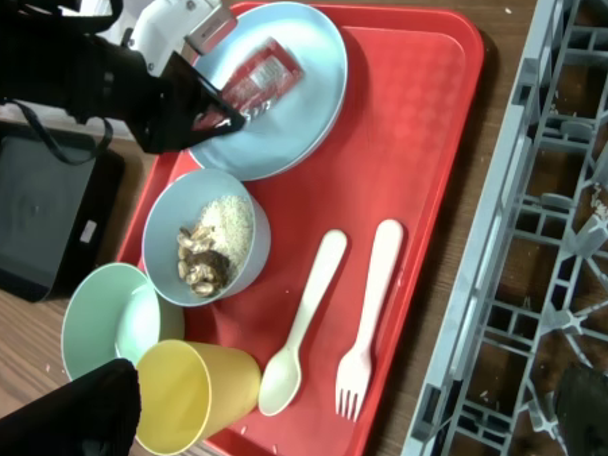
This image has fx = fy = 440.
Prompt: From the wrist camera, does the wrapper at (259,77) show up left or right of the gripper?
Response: Left

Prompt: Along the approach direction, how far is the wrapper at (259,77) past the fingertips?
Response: 0.345 metres

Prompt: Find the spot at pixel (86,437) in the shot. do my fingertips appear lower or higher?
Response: Higher

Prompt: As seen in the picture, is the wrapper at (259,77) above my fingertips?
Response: Yes

